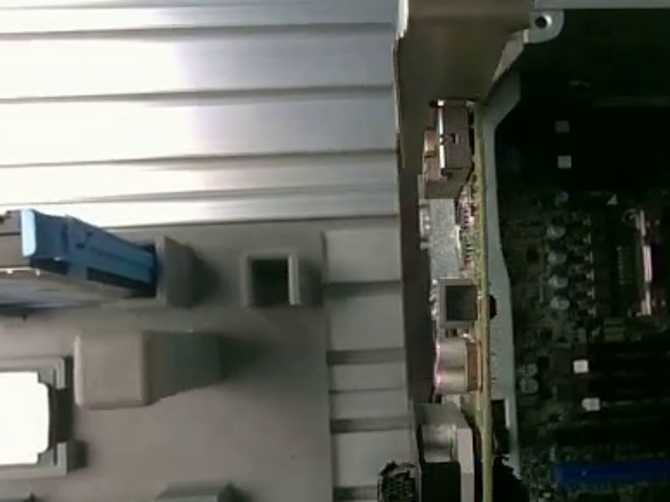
The camera is separated from point x=142, y=80 by 43.2 cm.
Point x=244, y=307 is at a depth of 37.7 cm.
Point x=516, y=206 appears at a camera distance of 38.8 cm.
The 3D distance between point x=281, y=452 and point x=244, y=307 comes to 8.9 cm.
The straight-line distance between point x=279, y=224 and point x=516, y=206 is 14.0 cm.
The 3D distance between point x=399, y=308 and point x=142, y=80 comes to 20.6 cm.
In camera coordinates, point x=279, y=224 has a depth of 41.3 cm.
The camera sees point x=399, y=308 at a depth of 40.3 cm.
